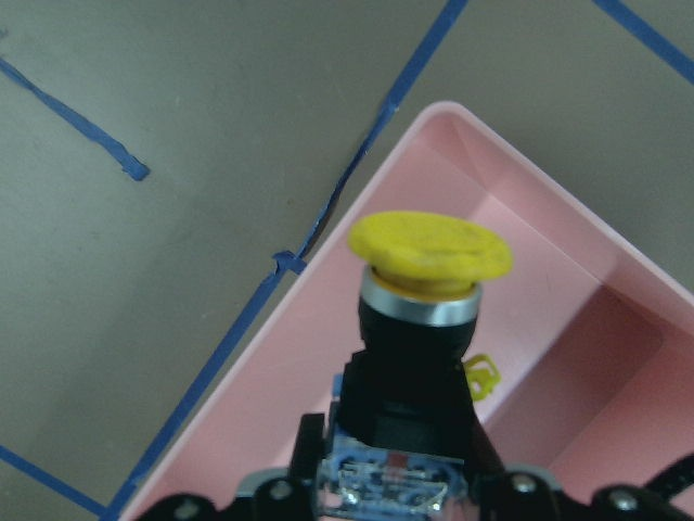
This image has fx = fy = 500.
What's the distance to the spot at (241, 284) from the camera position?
0.333 m.
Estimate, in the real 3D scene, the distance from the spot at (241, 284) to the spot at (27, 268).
0.143 m.
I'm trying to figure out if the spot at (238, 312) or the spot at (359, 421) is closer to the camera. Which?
The spot at (359, 421).
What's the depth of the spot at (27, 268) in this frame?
0.334 m.
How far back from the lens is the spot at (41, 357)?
0.346 m.
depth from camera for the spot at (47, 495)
0.368 m.
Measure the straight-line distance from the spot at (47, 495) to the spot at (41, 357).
0.108 m.
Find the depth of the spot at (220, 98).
0.310 m.
